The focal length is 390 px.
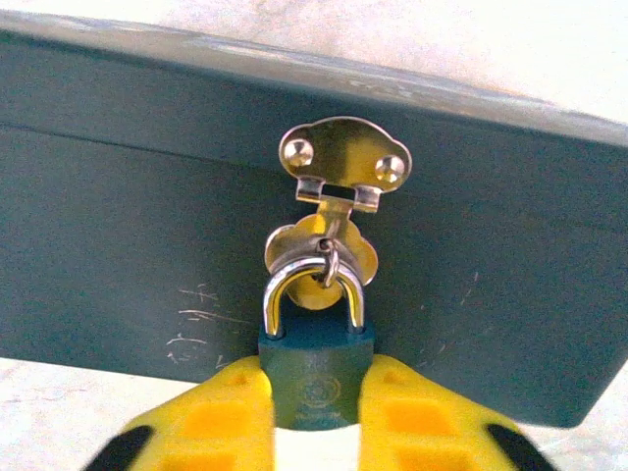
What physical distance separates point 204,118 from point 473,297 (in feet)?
0.247

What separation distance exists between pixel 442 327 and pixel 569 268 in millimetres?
34

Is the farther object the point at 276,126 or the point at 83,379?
the point at 83,379

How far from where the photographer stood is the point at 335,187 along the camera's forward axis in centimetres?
8.0

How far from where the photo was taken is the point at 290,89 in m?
0.074

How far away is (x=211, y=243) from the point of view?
0.296ft

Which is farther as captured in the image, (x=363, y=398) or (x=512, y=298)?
(x=512, y=298)

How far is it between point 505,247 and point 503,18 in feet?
0.444

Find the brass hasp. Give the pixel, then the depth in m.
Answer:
(342, 162), 0.078 m

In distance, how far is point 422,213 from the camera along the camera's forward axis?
88mm

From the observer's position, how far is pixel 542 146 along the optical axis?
7.9 cm

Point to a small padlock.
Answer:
[316,353]

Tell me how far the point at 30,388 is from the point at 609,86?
1.273ft

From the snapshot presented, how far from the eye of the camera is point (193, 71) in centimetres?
7.3

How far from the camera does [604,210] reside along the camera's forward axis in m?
0.085

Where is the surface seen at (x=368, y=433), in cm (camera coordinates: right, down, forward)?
(0.9, 3.2, 6.2)

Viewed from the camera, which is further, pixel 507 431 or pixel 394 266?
pixel 394 266

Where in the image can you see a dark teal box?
(118, 196)

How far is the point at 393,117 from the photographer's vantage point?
7.7 centimetres

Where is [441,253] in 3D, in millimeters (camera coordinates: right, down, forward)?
(31, 4, 91)
